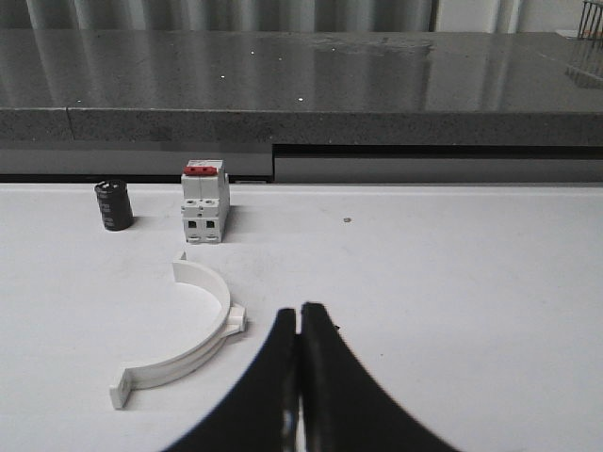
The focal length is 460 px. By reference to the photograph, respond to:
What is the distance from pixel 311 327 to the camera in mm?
100

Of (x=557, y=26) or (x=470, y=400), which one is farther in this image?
(x=557, y=26)

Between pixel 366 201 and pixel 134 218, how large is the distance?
26.3 cm

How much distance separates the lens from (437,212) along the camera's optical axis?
0.522 metres

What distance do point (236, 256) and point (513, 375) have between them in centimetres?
25.3

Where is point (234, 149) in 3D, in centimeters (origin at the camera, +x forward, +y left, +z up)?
(55.9, 7.8, 7.9)

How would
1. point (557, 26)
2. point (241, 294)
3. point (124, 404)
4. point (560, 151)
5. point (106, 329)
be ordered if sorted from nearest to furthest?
point (124, 404) < point (106, 329) < point (241, 294) < point (560, 151) < point (557, 26)

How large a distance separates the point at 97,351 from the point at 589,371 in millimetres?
350

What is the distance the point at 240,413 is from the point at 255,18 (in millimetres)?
1054

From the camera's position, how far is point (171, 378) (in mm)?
318

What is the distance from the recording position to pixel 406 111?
52.0cm

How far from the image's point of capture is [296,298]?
15.51 inches

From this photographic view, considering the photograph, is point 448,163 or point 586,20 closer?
point 448,163

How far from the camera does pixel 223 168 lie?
0.477 m

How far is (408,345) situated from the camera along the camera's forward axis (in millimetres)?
346

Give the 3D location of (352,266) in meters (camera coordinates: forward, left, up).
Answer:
(0.432, -0.051, -0.048)

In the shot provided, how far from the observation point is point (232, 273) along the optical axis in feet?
1.392

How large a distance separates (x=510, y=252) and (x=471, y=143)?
0.144 meters

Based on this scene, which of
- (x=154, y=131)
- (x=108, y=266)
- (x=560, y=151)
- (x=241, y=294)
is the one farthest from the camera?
(x=560, y=151)

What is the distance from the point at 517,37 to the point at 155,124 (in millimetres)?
784

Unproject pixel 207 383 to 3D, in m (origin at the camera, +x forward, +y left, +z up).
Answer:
(0.318, 0.062, -0.115)

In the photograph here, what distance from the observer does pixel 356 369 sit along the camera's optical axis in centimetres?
8.3

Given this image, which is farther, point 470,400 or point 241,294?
point 241,294
